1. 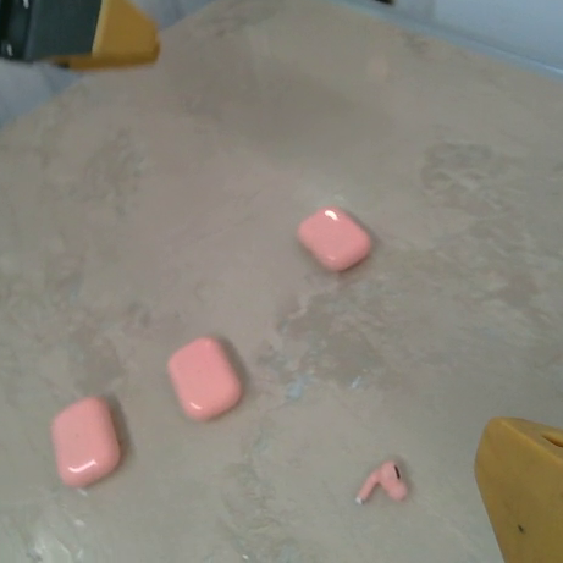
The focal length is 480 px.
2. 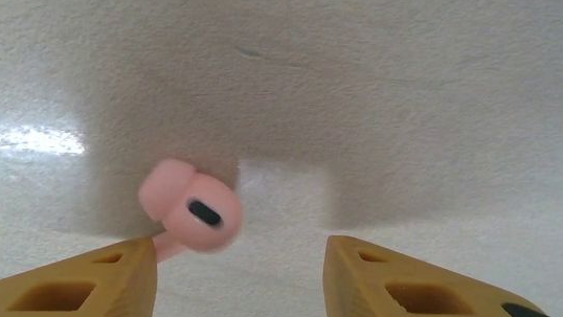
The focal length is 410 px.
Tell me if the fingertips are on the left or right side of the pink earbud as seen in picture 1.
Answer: left
